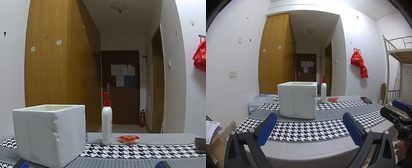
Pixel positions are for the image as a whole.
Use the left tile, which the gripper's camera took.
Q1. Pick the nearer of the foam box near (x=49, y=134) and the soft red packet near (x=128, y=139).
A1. Looks like the foam box.

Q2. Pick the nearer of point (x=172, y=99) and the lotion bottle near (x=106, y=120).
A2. Looks like the lotion bottle near (x=106, y=120).

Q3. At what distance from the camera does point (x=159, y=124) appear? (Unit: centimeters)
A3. 280.0 centimeters, roughly.

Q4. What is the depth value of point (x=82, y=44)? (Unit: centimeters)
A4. About 233.6 centimeters.

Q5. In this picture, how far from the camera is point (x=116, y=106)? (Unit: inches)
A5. Approximately 160.5 inches.

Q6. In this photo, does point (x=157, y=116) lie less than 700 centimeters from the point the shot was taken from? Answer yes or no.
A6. yes

